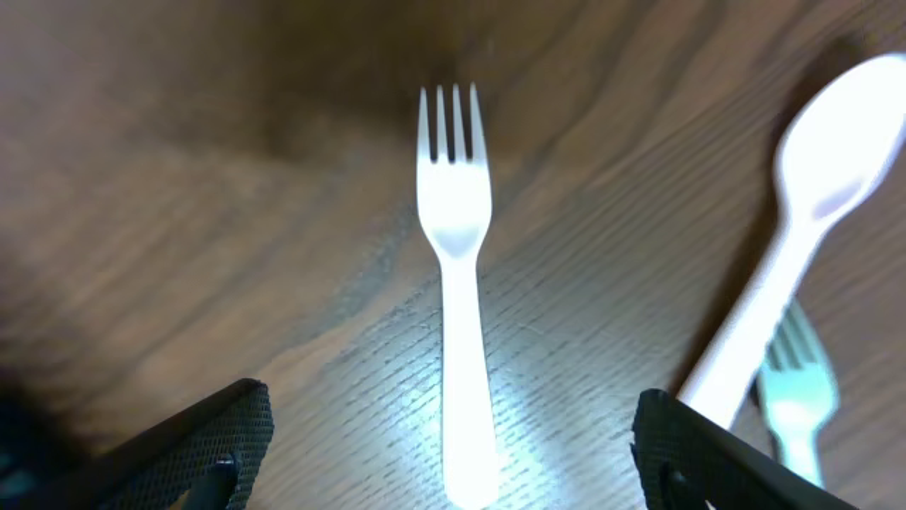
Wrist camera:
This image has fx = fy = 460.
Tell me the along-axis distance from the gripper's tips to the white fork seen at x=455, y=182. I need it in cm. 8.0
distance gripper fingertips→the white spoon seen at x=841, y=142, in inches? 6.2
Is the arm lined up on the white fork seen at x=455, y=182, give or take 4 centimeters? Yes
